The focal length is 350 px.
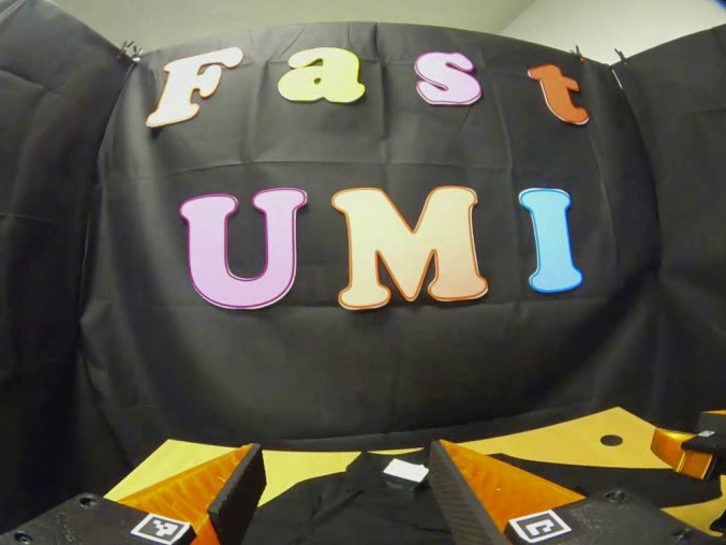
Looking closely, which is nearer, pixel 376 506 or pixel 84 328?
pixel 376 506

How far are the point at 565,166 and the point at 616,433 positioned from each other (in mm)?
843

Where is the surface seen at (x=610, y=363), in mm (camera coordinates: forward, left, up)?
(819, -778, -310)

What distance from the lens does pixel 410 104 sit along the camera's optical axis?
0.859 m

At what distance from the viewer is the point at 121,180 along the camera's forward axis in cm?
78.5

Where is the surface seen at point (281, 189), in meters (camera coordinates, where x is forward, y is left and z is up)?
(0.800, 0.199, 0.234)

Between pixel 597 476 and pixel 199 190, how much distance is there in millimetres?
1135

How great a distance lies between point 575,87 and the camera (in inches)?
34.86

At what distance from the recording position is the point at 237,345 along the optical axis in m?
0.774

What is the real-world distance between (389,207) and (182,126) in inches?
26.11

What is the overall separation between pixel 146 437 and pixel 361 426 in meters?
0.666

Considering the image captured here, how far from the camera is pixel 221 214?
2.584ft

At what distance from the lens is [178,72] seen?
80.7 cm

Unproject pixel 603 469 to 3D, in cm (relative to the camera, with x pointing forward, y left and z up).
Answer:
(38.8, -43.5, -38.8)

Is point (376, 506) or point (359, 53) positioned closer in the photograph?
point (376, 506)

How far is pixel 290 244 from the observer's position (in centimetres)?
78.8

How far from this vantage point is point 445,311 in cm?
80.0

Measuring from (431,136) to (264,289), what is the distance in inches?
24.85

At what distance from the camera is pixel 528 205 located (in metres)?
0.834

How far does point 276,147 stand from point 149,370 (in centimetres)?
77.2

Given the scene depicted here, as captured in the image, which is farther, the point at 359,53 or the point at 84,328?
the point at 359,53
